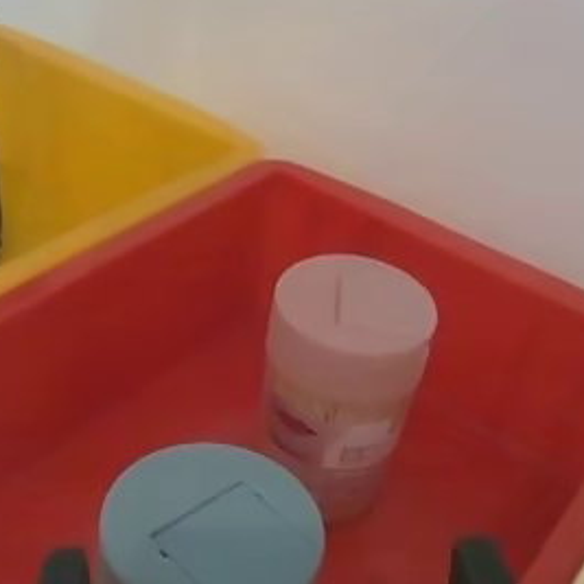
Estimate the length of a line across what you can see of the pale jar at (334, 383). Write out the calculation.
Real size ≈ 4.7 cm
Opposite edges: (265, 363), (410, 406)
Size in pixels = √((410 - 265)² + (406 - 363)²) = 151 px
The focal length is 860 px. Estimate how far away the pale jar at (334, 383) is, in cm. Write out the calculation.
Depth = focal length × real size / size in pixels = 860 × 4.7 / 151 = 26.8 cm
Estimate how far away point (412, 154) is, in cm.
37.4
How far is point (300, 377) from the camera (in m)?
0.253
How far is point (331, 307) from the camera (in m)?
0.258
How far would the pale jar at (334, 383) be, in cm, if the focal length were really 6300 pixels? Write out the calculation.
Depth = focal length × real size / size in pixels = 6300 × 4.7 / 151 = 196.1 cm
